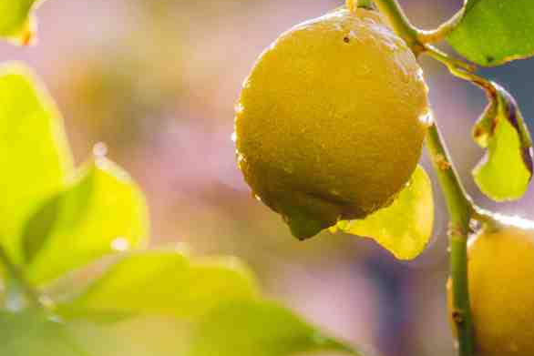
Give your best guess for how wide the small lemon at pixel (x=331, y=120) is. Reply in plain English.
The small lemon at pixel (x=331, y=120) is approximately 5.3 cm in width.
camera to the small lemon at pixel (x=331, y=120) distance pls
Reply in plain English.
Measured from the camera, the small lemon at pixel (x=331, y=120) is 39.0 cm away.
